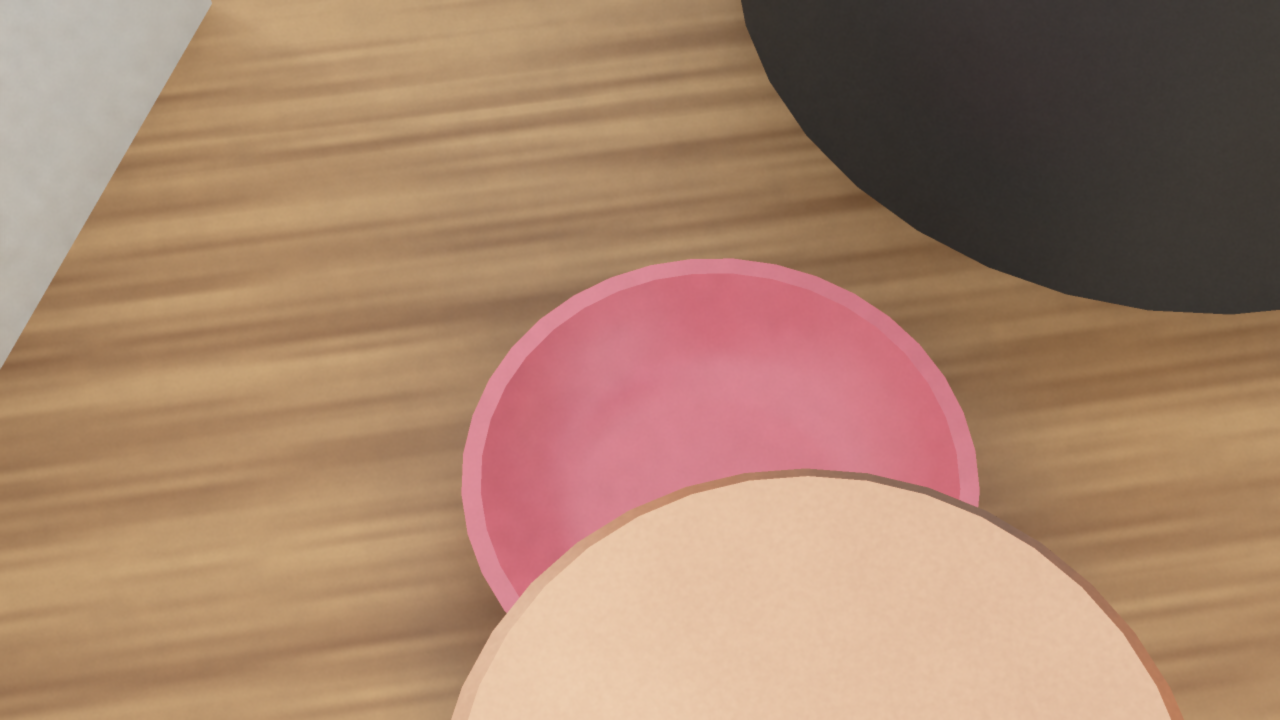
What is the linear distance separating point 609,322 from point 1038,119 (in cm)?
7.7

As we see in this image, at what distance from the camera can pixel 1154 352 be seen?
34.5cm

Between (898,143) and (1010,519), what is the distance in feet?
0.22

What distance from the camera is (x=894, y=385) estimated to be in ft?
1.07

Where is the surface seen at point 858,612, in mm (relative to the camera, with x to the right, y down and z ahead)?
(22, 26, 204)

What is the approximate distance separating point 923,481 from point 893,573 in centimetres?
11.4

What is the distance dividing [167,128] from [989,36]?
0.15 metres

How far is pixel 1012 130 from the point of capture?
1.051 feet

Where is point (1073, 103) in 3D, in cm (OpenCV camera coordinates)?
(6.7, -4.0, 30.8)

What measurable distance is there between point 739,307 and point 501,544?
5.9 centimetres

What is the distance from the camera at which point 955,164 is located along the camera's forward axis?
1.102ft

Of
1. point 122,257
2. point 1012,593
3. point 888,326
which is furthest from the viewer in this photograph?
point 122,257

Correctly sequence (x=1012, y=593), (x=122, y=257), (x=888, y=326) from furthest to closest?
(x=122, y=257) > (x=888, y=326) > (x=1012, y=593)

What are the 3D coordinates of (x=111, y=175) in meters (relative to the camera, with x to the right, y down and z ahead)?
(-0.096, -0.034, 0.364)

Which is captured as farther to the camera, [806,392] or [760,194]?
[760,194]

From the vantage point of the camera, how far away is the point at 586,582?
0.21 metres

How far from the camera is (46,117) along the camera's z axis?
33.4 cm

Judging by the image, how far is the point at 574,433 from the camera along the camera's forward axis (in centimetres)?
32.9

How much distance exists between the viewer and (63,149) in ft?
1.12

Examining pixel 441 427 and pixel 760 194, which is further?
pixel 760 194

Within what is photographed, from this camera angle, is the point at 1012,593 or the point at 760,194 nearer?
the point at 1012,593

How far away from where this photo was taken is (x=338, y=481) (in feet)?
1.09
